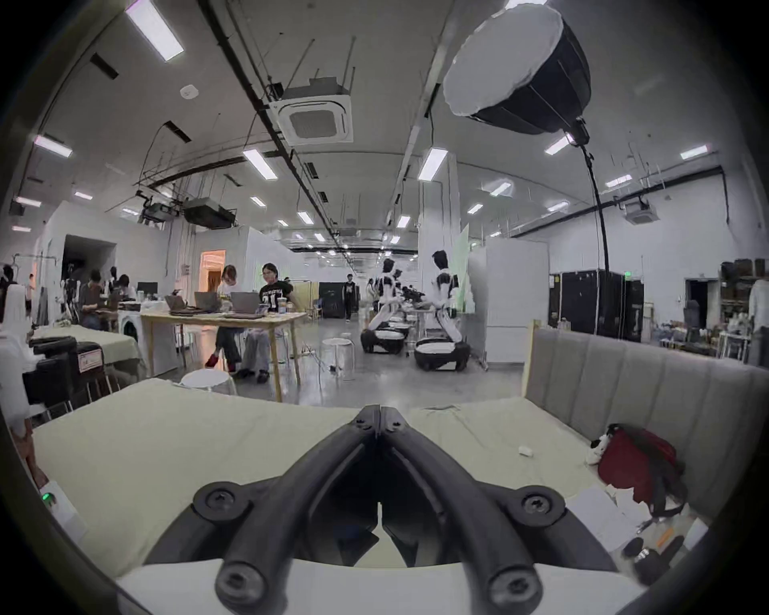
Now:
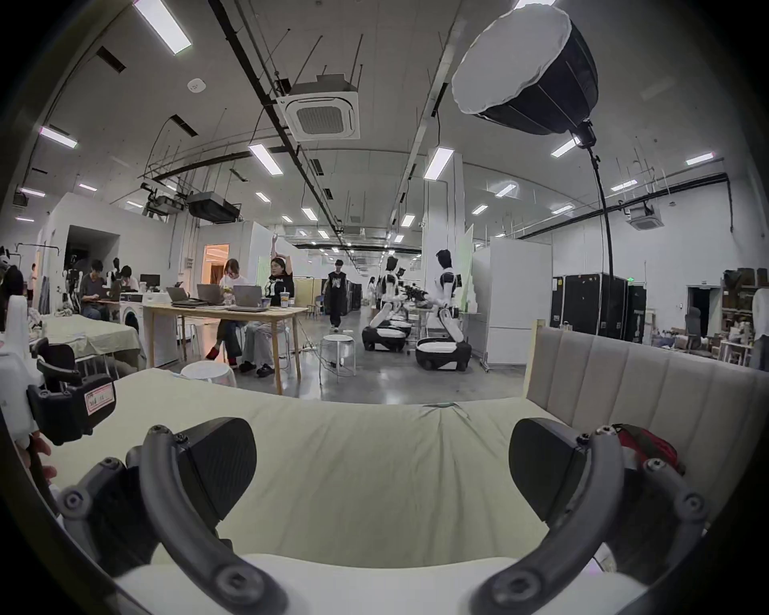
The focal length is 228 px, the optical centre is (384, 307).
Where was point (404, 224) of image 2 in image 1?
[400, 225]
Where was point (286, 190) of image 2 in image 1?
[281, 194]
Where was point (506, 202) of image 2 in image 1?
[501, 201]
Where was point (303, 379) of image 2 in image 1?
[302, 384]
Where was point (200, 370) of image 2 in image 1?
[200, 379]
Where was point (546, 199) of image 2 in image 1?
[542, 197]
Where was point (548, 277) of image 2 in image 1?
[545, 275]
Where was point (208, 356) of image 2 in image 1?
[207, 363]
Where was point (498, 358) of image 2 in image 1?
[496, 357]
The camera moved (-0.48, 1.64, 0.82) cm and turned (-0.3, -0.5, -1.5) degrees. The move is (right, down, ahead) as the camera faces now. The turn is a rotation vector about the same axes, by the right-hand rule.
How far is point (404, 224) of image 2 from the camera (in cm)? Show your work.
Match in image 1: (400, 225)
Lens distortion: small
Without the rotation = (400, 225) rotated by (0.3, 0.5, 1.5) degrees = (404, 224)
Parallax in x = 404 − 404 = 0 px, too small to triangulate
Estimated depth ≈ 713.7 cm
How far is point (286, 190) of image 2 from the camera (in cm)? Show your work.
Match in image 1: (281, 194)
Lens distortion: too large to triangulate
Estimated depth ≈ 744.1 cm
